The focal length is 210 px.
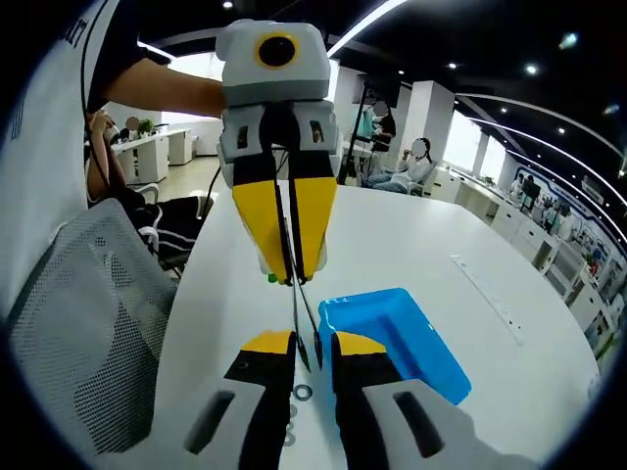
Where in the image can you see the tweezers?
(315, 339)

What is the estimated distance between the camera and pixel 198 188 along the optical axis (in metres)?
2.344

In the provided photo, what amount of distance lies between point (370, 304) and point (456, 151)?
17.512 ft

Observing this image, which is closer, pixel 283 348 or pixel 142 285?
pixel 283 348

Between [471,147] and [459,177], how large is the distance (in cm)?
260.9

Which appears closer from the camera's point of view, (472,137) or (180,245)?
(180,245)

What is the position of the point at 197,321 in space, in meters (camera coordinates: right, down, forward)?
(-0.145, 0.101, 0.212)

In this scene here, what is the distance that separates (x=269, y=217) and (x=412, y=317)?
8.79 inches

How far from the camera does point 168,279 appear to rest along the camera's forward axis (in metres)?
0.241

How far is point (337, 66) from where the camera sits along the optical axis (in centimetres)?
302.7

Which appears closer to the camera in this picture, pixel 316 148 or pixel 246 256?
pixel 316 148

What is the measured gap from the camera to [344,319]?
0.777 feet

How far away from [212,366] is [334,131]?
0.242 m

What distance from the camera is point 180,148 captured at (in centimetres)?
299.0

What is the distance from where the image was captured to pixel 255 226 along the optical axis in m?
0.087

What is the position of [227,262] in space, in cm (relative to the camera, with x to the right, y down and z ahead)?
(-14.1, 3.8, 31.3)

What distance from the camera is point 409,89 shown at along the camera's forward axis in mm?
3263

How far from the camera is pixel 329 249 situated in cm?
39.4
